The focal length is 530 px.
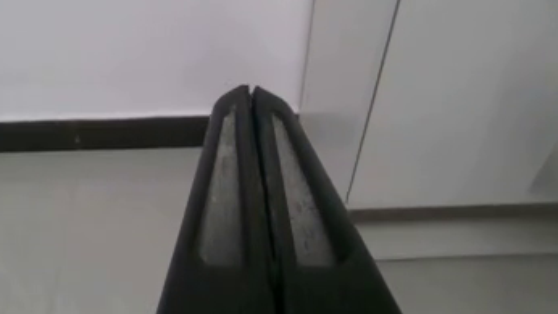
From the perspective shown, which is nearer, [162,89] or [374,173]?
[374,173]

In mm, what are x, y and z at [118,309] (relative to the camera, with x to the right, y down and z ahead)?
(-204, 193, 659)

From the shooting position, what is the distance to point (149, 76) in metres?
0.737

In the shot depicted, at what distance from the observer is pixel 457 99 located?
0.547 metres

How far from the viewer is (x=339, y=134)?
0.614 m

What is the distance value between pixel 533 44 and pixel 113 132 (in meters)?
0.557

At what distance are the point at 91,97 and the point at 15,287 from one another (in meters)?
0.280

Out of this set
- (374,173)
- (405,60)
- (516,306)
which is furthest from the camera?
(516,306)

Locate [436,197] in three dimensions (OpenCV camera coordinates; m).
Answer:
(0.183, 0.046, 0.664)

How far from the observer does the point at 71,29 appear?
66.5 cm

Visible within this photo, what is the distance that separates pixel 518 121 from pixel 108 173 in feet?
1.789

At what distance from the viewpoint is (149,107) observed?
2.532 ft

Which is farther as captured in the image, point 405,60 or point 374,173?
point 374,173

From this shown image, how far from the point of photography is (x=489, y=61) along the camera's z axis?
51.8cm

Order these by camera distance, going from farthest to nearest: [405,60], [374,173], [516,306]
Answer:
[516,306], [374,173], [405,60]

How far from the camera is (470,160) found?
62.2 cm

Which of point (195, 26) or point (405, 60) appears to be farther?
point (195, 26)

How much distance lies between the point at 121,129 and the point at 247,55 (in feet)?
0.728

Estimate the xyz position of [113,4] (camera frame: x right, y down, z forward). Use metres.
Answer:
(-0.214, -0.198, 0.652)

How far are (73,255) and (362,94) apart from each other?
43.8 cm

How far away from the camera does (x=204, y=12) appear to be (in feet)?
2.246

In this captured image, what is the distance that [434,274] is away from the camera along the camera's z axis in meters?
0.759

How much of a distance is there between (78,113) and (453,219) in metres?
0.562
